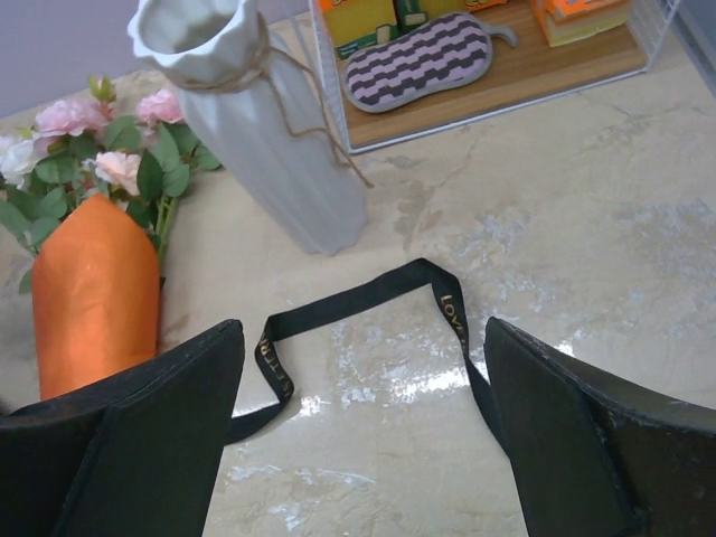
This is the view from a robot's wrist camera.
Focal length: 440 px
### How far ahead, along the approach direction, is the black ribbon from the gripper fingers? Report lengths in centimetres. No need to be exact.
around 14 cm

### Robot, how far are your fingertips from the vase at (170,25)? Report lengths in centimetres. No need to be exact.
around 21 cm

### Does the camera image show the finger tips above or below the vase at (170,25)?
below

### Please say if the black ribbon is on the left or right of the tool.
left

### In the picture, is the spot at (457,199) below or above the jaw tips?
above

